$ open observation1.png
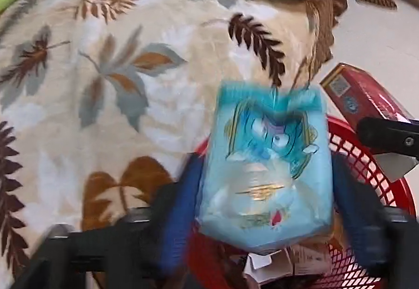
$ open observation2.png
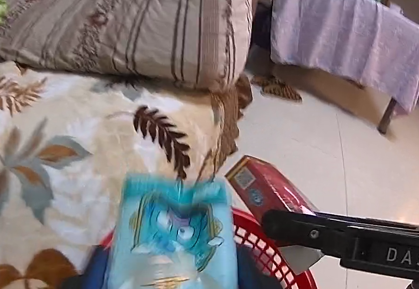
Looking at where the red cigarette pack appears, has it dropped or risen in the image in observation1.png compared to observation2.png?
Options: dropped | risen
risen
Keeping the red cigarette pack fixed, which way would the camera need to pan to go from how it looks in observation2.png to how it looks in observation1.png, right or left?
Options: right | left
left
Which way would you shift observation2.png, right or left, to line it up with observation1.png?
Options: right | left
right
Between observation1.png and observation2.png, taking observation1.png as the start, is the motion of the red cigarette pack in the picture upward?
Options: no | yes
no
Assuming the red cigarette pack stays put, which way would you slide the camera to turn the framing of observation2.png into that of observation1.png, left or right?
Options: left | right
left
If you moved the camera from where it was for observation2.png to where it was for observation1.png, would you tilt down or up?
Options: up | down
down
